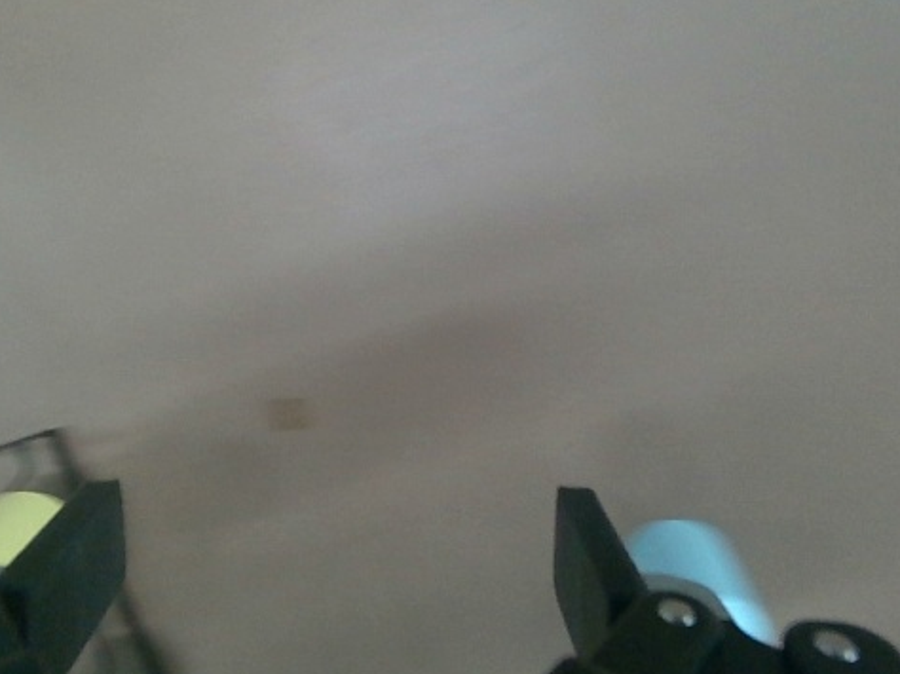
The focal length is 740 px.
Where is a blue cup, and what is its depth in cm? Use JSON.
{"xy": [693, 564], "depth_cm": 48.0}
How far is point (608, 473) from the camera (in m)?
0.521
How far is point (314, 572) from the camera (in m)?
0.537
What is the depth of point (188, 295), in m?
0.519
